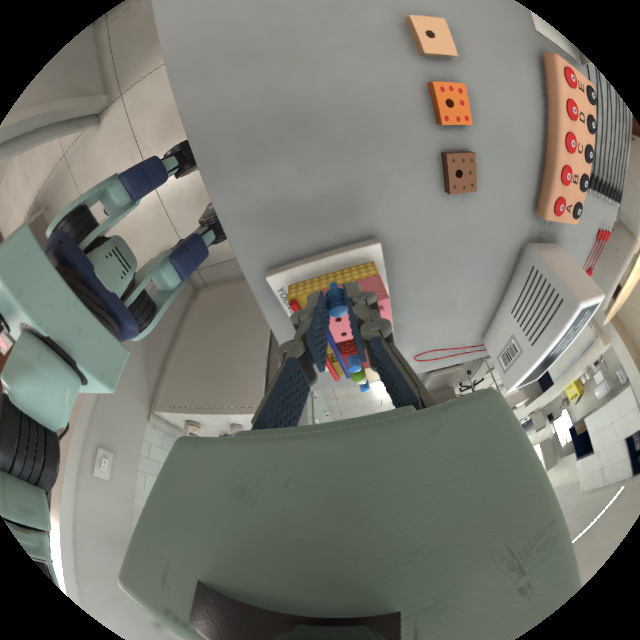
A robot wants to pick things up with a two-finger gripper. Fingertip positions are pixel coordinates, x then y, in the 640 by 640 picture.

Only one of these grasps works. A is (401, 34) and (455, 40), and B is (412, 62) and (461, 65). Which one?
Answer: A

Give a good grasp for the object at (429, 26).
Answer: [[403, 35], [455, 40]]

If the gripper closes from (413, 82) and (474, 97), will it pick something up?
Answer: Yes

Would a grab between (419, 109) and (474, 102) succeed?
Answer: Yes

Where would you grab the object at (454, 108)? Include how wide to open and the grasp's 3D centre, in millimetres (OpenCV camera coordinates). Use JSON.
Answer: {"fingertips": [[424, 103], [470, 104]], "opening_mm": 66, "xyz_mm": [144, -242, 138]}

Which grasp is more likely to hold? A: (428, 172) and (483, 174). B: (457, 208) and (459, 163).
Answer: A

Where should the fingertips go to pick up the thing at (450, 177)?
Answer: [[436, 173], [477, 169]]

